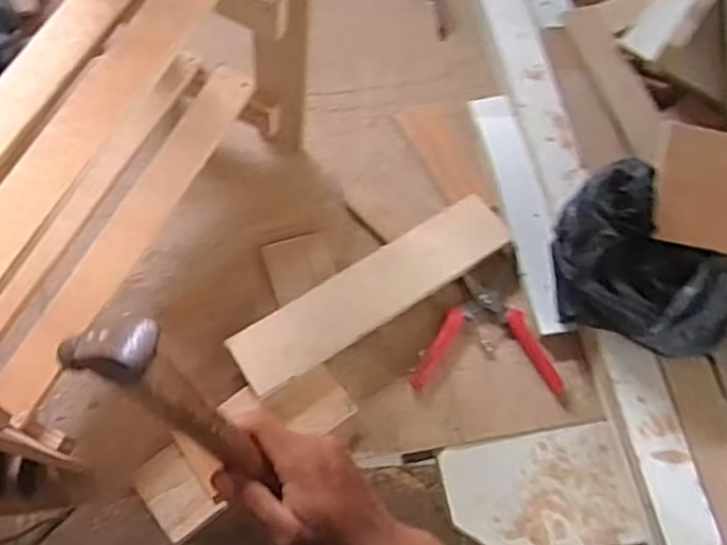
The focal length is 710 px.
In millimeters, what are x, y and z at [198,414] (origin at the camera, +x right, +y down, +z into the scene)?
(-102, 87, 429)

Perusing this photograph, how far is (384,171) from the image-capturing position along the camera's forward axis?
85.2 centimetres

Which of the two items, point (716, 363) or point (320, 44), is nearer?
point (716, 363)

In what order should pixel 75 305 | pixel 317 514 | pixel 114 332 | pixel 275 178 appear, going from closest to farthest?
pixel 317 514, pixel 75 305, pixel 114 332, pixel 275 178

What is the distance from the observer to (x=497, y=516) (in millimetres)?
737

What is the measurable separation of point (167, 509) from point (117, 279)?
0.745 feet

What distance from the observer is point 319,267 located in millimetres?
795

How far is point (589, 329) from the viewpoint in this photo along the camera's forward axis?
2.602ft

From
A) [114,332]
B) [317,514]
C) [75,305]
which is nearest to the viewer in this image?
[317,514]

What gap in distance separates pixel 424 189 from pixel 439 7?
0.280 m

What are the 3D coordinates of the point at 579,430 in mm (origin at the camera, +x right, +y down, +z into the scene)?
(221, 164, 783)

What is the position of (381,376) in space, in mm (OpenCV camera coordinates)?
(16, 109, 764)

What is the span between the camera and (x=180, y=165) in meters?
0.721

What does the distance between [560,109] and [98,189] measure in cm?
53.4

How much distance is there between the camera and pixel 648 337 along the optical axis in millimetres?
733

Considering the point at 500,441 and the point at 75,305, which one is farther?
the point at 500,441

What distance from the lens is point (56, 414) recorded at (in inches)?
28.12

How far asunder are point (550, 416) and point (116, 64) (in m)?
0.562

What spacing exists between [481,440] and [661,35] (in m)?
0.484

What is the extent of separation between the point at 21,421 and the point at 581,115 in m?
0.720

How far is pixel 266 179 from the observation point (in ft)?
2.727

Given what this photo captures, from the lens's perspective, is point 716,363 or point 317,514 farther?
point 716,363

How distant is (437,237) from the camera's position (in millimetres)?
786
